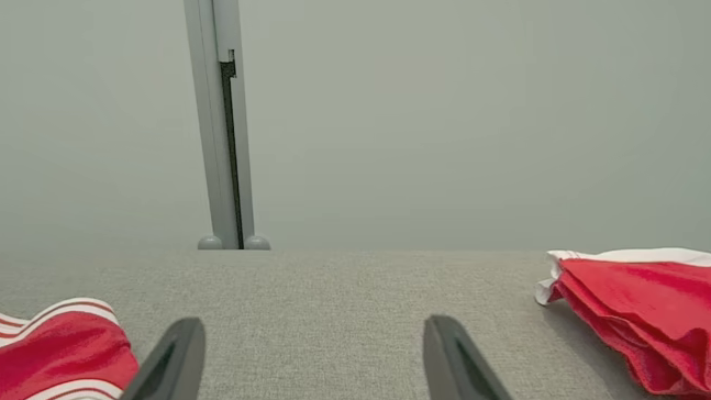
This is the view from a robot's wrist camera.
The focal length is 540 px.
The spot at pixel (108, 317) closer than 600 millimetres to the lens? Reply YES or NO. YES
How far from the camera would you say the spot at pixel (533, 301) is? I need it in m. 0.394 metres
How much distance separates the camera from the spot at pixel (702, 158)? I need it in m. 0.812 metres
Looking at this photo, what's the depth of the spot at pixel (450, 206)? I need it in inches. 32.4 inches
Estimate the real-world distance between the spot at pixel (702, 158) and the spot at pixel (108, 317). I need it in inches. 32.2 inches
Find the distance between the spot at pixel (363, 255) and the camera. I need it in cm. 46.9 centimetres
